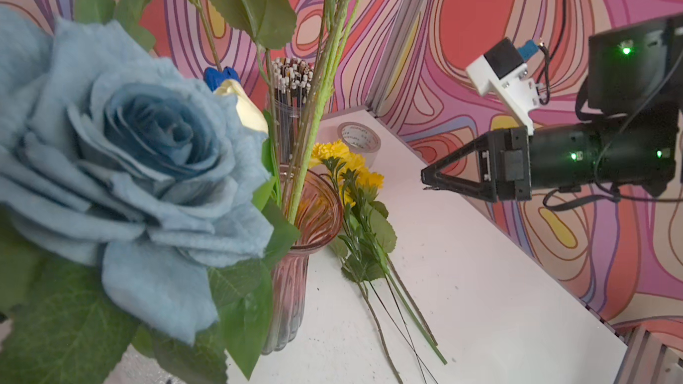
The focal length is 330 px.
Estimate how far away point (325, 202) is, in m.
0.322
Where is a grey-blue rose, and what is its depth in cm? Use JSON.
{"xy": [116, 156], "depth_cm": 8.6}
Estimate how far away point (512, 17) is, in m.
0.626
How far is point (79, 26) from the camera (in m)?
0.094
